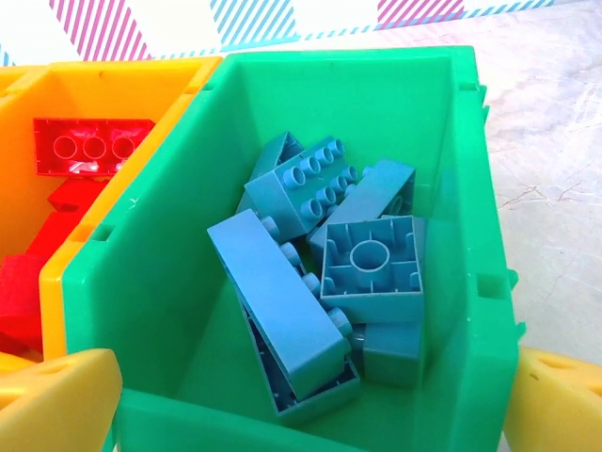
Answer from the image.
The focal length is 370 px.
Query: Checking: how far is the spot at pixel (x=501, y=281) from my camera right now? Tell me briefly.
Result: The depth is 3.5 in.
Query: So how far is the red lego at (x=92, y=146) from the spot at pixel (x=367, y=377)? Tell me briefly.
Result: It comes to 6.9 in.
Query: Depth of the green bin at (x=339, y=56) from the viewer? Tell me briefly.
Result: 7.1 in, roughly.
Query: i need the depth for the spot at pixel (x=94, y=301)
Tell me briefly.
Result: The depth is 4.2 in.
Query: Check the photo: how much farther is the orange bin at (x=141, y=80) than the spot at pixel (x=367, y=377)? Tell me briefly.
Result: 2.6 in behind.
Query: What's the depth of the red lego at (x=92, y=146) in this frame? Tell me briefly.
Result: Its depth is about 7.6 in.
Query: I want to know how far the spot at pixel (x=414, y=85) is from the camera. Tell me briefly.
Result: Looks like 6.7 in.
